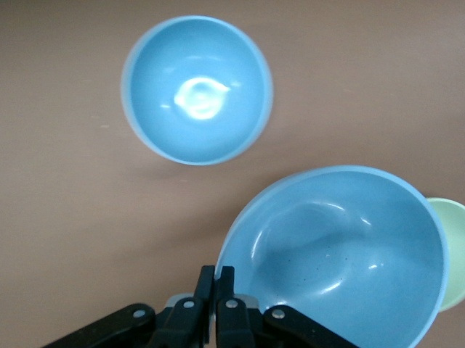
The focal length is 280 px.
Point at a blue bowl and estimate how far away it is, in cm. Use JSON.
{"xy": [343, 244], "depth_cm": 18.5}
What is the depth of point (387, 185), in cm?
15.1
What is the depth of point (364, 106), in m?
0.33
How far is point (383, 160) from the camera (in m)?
0.34
